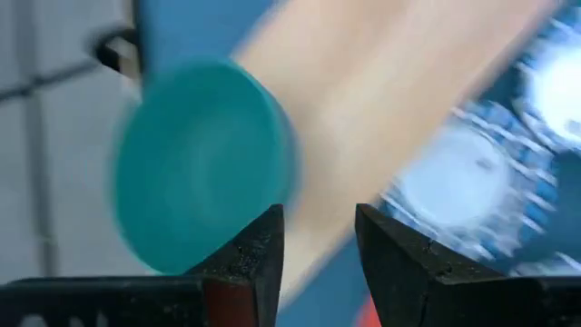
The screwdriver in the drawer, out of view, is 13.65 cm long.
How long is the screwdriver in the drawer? 13.65 cm
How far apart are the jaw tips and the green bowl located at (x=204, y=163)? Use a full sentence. The green bowl located at (x=204, y=163) sits 0.191 m from the gripper's fingertips.
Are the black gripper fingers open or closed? open
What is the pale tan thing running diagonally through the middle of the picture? a wooden board
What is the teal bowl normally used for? holding food
